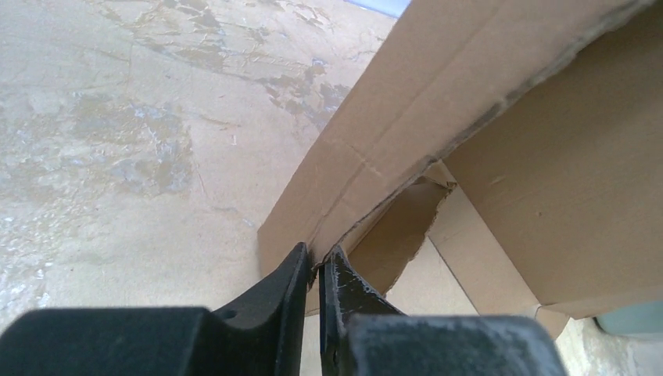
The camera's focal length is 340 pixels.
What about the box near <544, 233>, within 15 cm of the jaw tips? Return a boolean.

False

